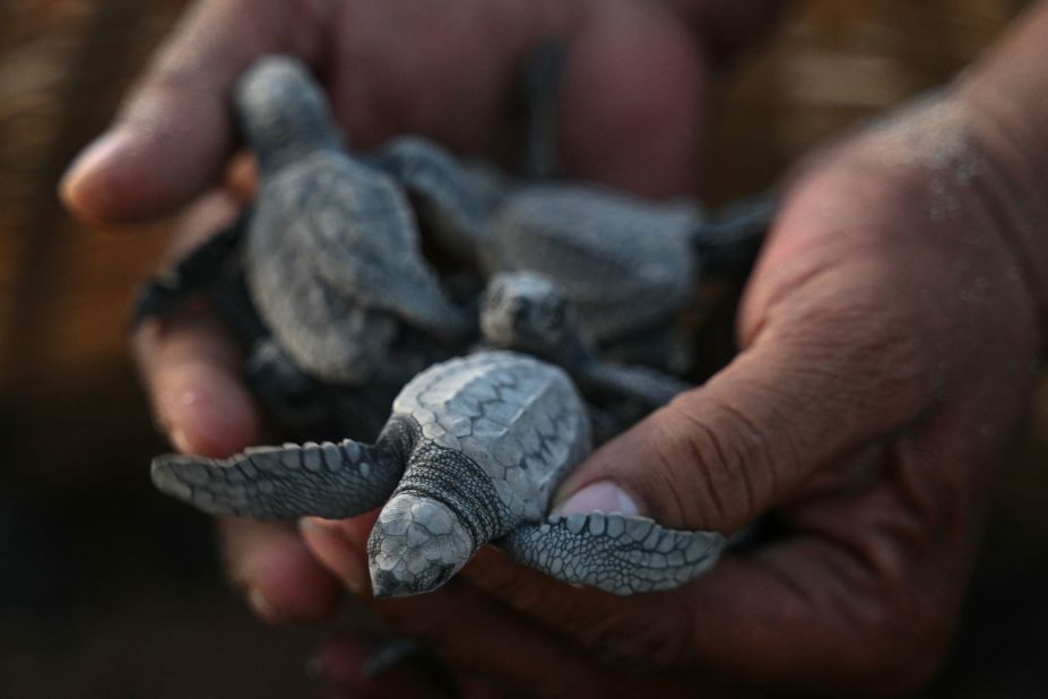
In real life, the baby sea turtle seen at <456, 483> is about 10 centimeters long.
